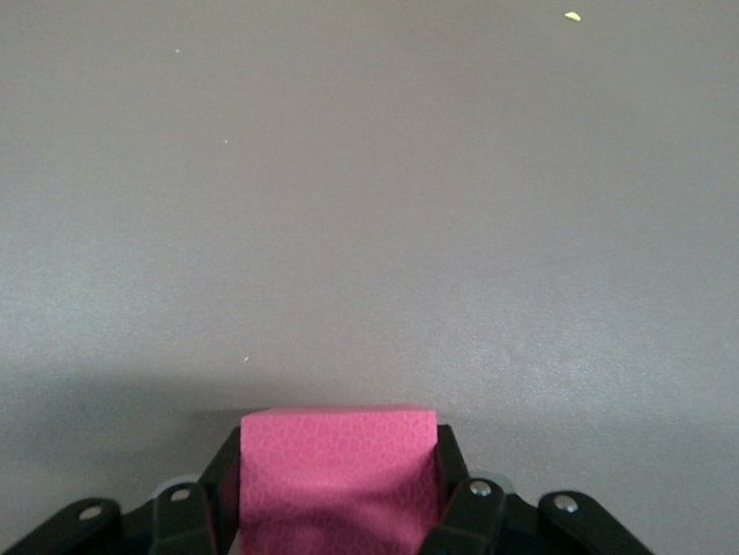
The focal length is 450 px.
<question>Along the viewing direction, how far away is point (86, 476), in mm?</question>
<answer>183 mm</answer>
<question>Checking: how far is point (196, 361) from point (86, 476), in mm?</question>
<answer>63 mm</answer>
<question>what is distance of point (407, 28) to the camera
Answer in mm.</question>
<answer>242 mm</answer>
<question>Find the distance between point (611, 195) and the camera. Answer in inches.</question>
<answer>8.8 in</answer>
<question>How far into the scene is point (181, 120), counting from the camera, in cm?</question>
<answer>22.2 cm</answer>
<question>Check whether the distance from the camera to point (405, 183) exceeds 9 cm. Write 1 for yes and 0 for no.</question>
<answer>1</answer>
